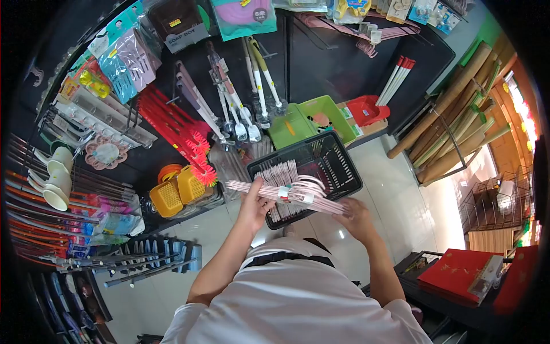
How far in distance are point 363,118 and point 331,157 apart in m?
0.86

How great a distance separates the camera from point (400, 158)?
60.89 inches

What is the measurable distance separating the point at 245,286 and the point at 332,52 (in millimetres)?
1146

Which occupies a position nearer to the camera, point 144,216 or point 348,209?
point 348,209

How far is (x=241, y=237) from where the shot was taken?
413mm

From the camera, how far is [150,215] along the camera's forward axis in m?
1.19

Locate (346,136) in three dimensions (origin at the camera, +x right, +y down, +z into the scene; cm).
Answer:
(53.9, -33.5, 126.1)

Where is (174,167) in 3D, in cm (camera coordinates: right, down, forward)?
(-80.3, -9.4, 123.3)

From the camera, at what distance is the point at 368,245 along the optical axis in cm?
38.7

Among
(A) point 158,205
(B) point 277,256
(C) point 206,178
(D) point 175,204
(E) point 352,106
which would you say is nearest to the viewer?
(B) point 277,256

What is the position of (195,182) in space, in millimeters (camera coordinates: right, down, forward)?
(-576, 19, 1168)

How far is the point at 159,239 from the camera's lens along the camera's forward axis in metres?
1.28

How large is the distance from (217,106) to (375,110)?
1.34 m

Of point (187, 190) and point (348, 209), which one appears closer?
point (348, 209)

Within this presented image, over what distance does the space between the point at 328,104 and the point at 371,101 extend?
1.491ft

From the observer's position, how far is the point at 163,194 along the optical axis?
1.13m

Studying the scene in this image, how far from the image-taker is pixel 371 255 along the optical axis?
0.38 m

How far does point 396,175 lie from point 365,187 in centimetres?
39.7

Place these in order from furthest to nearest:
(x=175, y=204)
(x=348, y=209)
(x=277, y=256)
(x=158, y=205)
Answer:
(x=175, y=204)
(x=158, y=205)
(x=348, y=209)
(x=277, y=256)

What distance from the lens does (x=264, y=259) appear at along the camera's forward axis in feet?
1.19

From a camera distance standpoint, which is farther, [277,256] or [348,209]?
[348,209]

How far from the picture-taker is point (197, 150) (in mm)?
826

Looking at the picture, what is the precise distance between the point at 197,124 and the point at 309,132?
0.72 m
